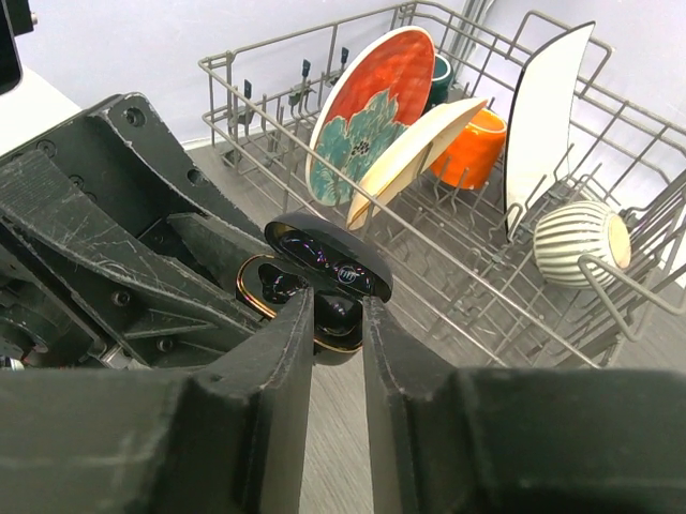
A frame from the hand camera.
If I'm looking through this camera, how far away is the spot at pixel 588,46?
629 millimetres
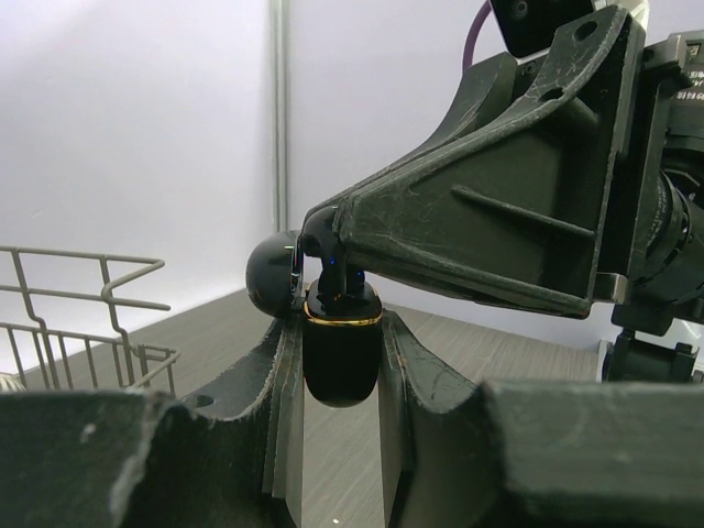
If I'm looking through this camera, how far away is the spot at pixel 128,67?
686 millimetres
